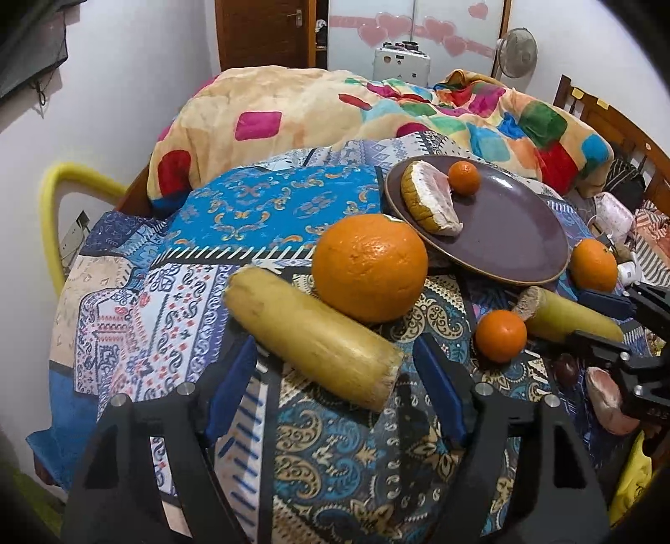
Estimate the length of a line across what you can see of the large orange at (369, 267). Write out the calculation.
Real span ≈ 6.0 cm
Endpoints: (316, 245), (422, 289)
Span in pixels = sqrt((422 - 316)^2 + (289 - 245)^2) = 115 px
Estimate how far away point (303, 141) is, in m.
0.42
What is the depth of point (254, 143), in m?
0.42
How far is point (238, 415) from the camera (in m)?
0.12
